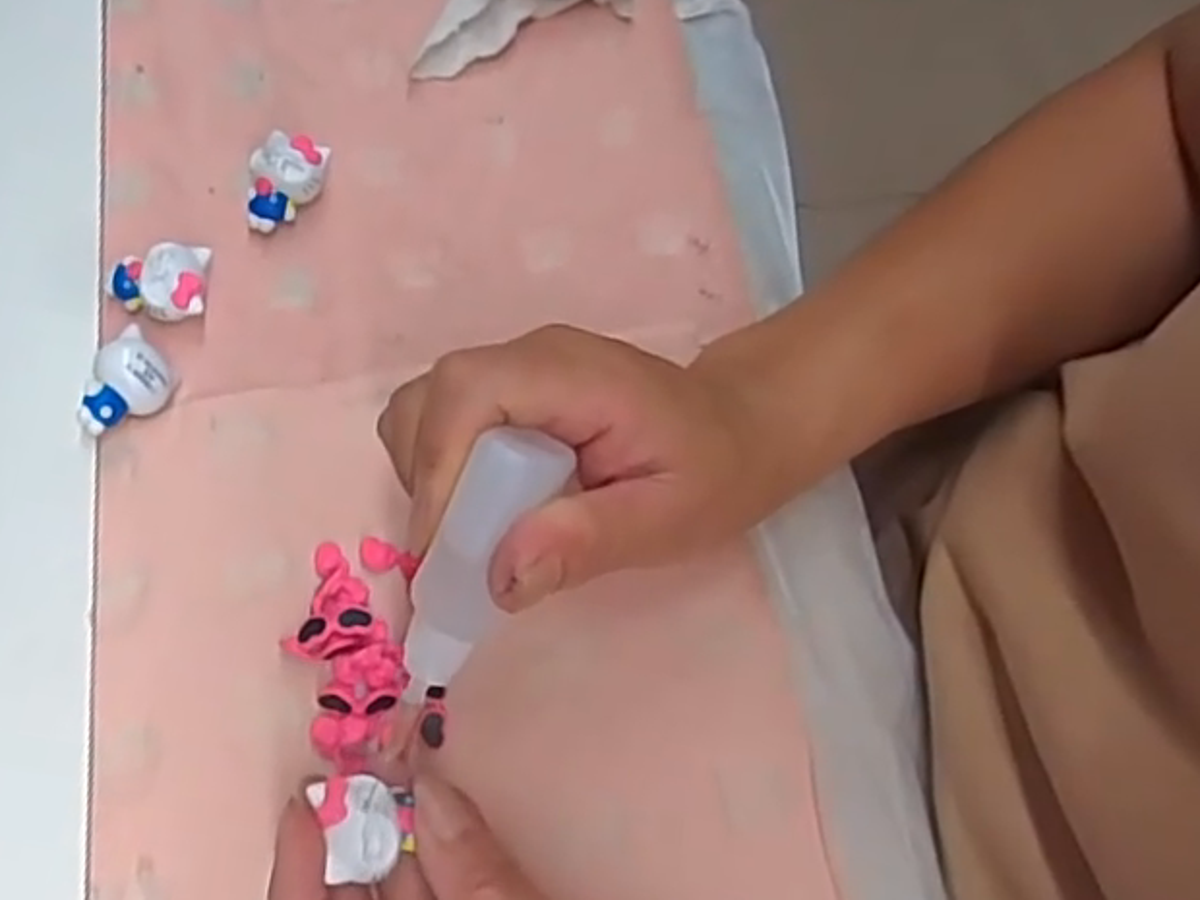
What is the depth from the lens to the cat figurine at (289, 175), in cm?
39.8
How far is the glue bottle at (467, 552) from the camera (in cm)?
27.5
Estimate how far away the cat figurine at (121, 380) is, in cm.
36.9
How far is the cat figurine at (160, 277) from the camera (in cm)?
38.4
